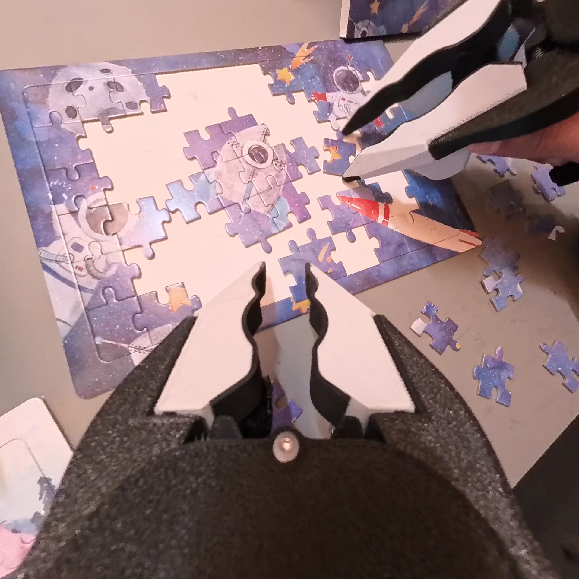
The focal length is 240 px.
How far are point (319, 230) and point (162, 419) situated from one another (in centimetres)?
15.1

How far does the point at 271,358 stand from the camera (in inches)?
6.11

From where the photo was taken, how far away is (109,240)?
0.150m

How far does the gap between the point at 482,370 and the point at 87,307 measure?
0.875ft

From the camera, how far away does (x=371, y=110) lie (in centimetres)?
17.5

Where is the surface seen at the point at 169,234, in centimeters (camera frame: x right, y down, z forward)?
(-7.8, -3.6, 15.9)

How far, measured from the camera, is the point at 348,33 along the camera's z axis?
0.690 feet

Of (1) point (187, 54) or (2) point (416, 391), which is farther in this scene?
(1) point (187, 54)

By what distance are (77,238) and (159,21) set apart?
0.182 meters

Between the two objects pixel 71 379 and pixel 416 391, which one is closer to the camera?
pixel 416 391

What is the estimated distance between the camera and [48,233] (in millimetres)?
145

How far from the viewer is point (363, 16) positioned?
206 millimetres

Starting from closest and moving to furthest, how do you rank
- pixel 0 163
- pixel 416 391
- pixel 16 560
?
pixel 416 391
pixel 16 560
pixel 0 163

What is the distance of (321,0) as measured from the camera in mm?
222

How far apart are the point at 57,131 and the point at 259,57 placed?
157mm

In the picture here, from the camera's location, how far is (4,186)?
146 millimetres

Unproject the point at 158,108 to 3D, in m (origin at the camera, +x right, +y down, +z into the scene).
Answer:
(-0.093, -0.128, 0.172)

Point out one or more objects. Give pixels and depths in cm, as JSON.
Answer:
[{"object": "white card", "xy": [25, 454], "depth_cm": 12.3}, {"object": "space-themed jigsaw tray", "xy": [203, 94], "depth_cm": 18.3}]
